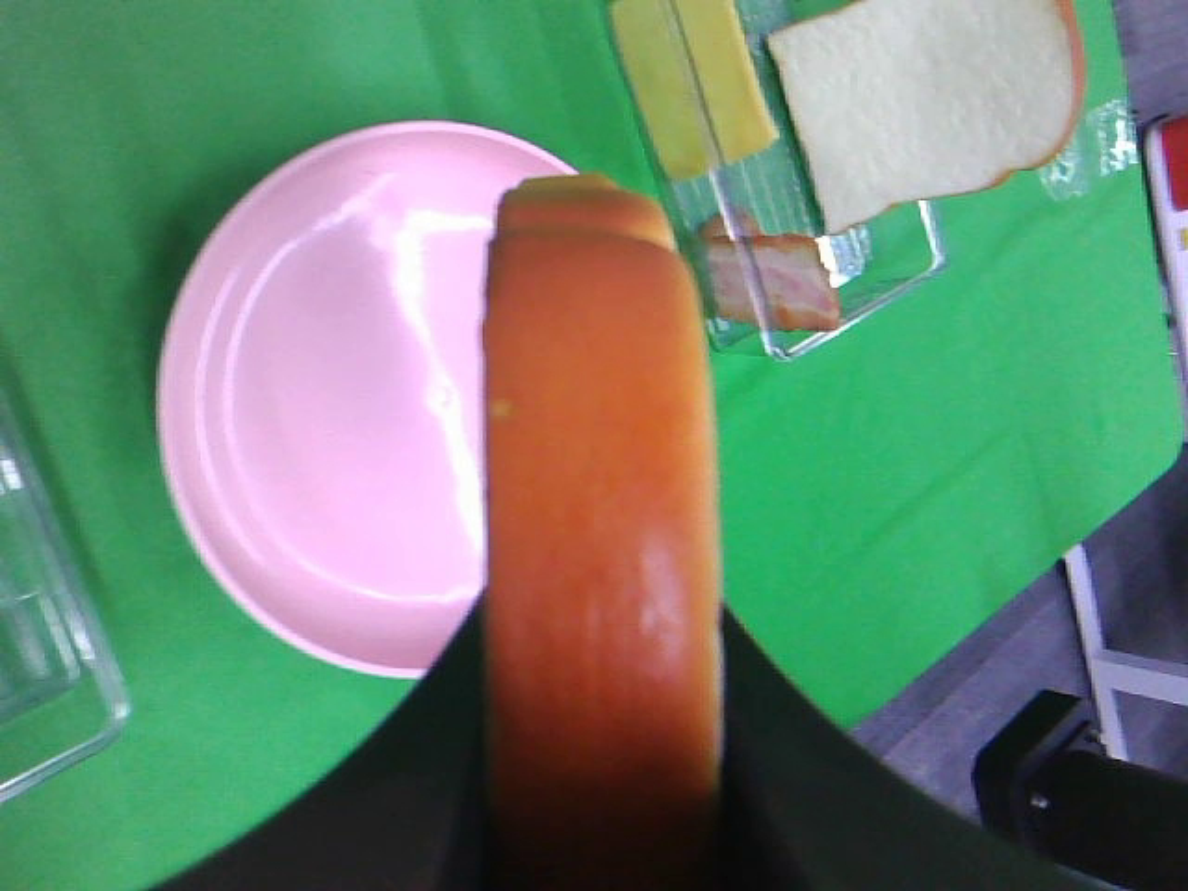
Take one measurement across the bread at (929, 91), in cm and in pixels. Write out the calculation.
True size ≈ 13.2 cm
Edges: (797, 130), (1080, 47)
Apparent size = √((1080 - 797)² + (130 - 47)²) = 295 px
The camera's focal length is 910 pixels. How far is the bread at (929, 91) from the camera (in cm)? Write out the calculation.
Depth = focal length × true size / apparent size = 910 × 13.2 / 295 = 40.7 cm
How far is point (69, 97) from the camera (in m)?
0.306
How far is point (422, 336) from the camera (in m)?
0.365
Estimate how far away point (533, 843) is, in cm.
7.3
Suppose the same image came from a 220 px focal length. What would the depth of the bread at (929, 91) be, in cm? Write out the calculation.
Depth = focal length × true size / apparent size = 220 × 13.2 / 295 = 9.8 cm
